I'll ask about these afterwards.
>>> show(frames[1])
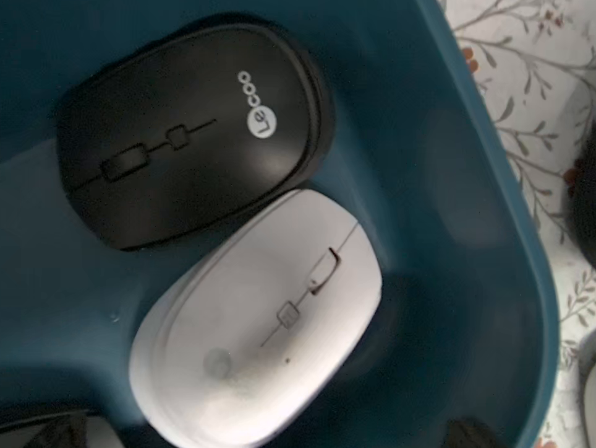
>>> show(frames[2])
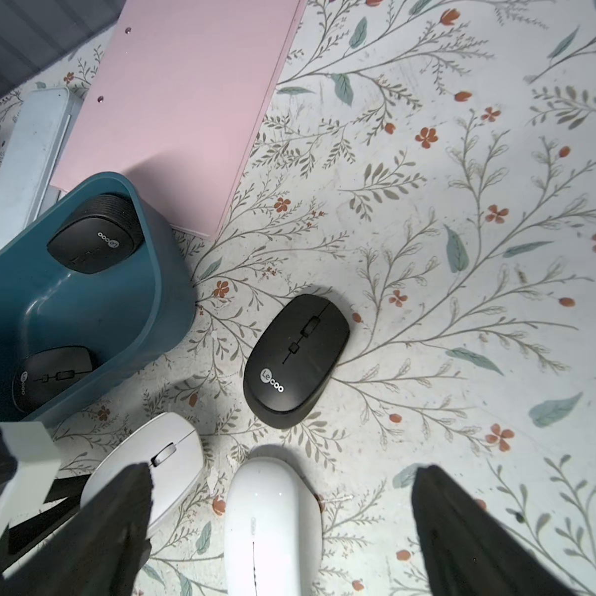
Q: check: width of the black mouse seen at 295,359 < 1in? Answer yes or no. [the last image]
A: No.
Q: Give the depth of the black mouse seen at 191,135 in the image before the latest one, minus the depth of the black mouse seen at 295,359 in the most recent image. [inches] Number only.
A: -4.2
